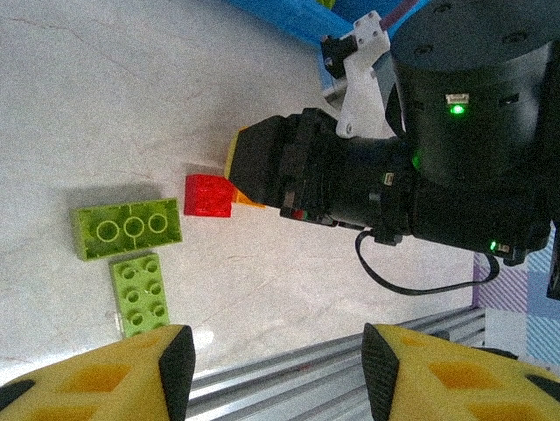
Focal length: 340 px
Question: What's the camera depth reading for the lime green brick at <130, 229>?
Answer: Roughly 220 millimeters.

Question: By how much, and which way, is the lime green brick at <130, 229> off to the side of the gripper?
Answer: 94 millimeters left, more or less.

